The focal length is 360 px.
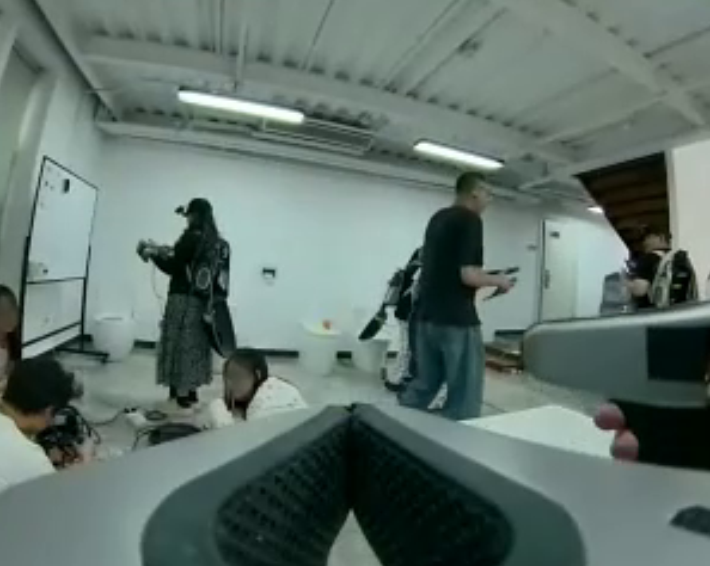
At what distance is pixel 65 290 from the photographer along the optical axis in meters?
3.001

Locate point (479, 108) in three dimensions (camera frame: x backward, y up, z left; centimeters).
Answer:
(-337.3, 179.4, -130.8)

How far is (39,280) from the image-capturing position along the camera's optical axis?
2.142 meters

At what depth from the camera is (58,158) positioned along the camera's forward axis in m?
2.695

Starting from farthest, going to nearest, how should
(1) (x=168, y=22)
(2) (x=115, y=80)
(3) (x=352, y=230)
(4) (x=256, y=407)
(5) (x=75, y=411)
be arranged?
(3) (x=352, y=230)
(2) (x=115, y=80)
(1) (x=168, y=22)
(5) (x=75, y=411)
(4) (x=256, y=407)

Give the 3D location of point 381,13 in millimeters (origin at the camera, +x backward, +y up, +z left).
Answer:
(-2076, 1853, -187)

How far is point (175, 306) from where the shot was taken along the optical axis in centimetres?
247.5

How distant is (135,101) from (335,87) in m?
2.550

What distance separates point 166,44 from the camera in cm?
246.6

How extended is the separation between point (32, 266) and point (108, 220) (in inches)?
76.62

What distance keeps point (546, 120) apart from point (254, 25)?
121.79 inches

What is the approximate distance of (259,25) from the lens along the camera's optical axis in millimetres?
2268

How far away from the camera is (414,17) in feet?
6.863

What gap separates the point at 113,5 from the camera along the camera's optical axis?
1.925m

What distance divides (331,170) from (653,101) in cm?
373.0

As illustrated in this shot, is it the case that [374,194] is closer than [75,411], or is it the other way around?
[75,411]

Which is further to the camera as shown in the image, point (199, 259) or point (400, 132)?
point (400, 132)

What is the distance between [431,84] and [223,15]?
1.916m

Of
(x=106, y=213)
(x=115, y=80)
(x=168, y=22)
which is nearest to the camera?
(x=168, y=22)

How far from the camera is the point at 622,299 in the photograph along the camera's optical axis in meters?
4.383

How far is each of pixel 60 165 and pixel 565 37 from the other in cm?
372.6

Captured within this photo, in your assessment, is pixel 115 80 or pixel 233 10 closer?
pixel 233 10

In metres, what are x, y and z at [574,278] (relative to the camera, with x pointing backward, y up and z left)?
(-6.026, 0.008, -3.990)
